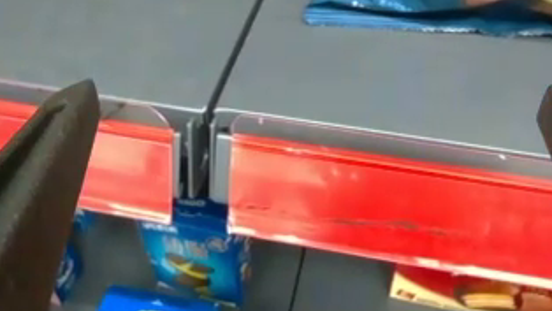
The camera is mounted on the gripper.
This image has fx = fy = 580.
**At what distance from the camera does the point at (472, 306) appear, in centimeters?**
58.8cm.

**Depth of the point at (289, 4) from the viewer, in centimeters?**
26.9cm.

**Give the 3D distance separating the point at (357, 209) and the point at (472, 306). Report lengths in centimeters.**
43.1cm.

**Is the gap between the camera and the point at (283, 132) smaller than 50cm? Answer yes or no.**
Yes.

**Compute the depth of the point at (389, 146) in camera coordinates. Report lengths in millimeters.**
207mm.

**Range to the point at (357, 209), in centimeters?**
21.4cm.

